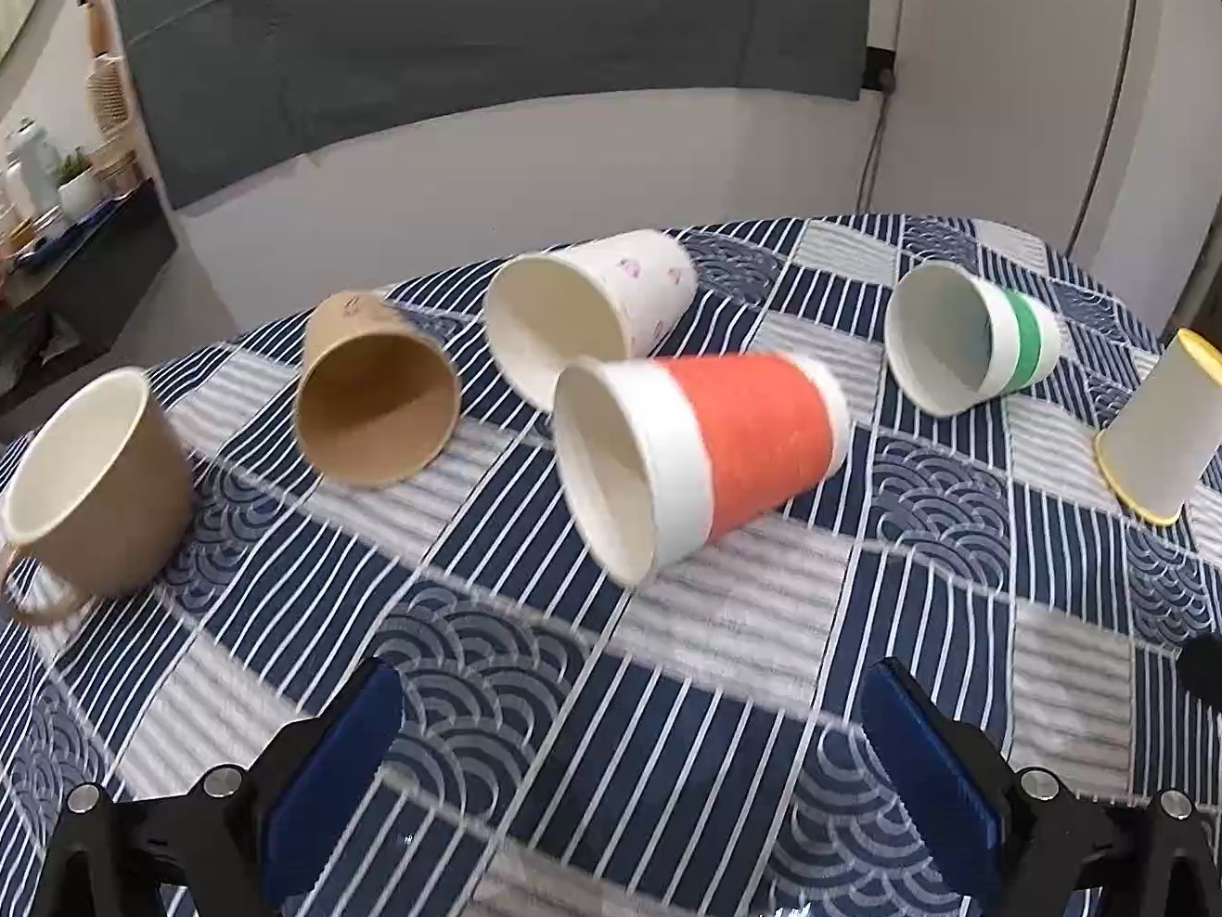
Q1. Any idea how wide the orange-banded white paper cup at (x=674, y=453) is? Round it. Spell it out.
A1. six centimetres

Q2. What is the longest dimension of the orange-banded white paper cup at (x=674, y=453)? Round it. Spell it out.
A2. ten centimetres

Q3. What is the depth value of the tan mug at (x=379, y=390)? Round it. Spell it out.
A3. twenty-four centimetres

